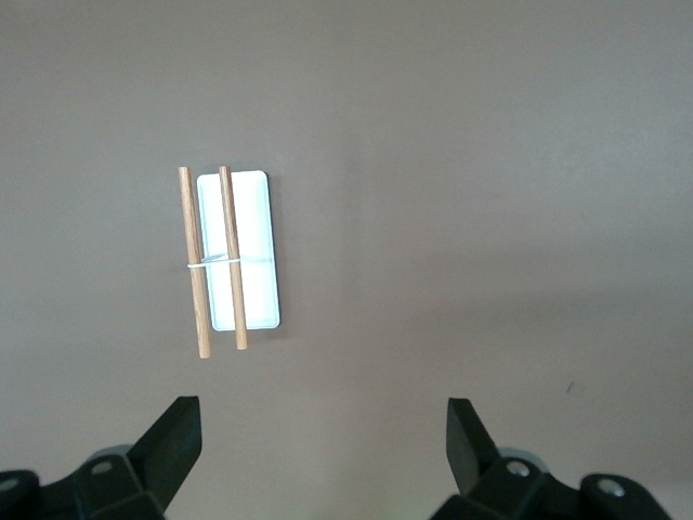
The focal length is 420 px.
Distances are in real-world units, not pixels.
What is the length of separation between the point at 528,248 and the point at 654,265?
0.191 m

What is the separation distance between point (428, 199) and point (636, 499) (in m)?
0.559

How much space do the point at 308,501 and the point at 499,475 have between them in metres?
0.684

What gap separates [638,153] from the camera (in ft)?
2.000

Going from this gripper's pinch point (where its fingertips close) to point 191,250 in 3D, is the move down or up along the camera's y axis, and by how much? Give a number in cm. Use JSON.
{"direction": "up", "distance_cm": 8.0}

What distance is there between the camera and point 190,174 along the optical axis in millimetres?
513

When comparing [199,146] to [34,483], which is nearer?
[34,483]

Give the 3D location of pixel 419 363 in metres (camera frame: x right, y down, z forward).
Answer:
(0.109, 0.154, 0.656)

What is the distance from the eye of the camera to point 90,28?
0.620 metres

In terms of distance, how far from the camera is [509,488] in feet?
0.320

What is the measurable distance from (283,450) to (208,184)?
43.9cm

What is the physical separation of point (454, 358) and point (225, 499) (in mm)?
446

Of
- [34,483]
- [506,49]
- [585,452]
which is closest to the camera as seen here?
[34,483]

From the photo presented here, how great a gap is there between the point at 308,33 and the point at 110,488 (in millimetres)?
644

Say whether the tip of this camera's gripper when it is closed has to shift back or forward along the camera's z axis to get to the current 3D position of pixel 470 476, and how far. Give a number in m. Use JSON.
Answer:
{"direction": "back", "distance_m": 0.043}

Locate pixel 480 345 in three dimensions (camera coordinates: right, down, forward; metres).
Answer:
(0.202, 0.124, 0.649)

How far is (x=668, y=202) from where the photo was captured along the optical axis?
61.5 centimetres

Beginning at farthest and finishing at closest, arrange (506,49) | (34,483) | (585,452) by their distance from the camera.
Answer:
(585,452) > (506,49) > (34,483)

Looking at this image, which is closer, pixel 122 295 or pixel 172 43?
pixel 172 43

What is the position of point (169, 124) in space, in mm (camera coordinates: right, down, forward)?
(-273, -213, 631)

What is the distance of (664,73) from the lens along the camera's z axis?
0.597m

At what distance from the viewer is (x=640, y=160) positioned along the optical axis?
2.003 feet

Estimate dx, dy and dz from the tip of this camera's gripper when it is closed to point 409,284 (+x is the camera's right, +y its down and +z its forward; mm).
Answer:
(102, -32, 479)

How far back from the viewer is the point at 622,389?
0.648 metres

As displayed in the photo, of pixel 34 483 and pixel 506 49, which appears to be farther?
pixel 506 49

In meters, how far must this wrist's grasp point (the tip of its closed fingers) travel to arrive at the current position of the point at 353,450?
0.564

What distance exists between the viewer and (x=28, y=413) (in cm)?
69.0
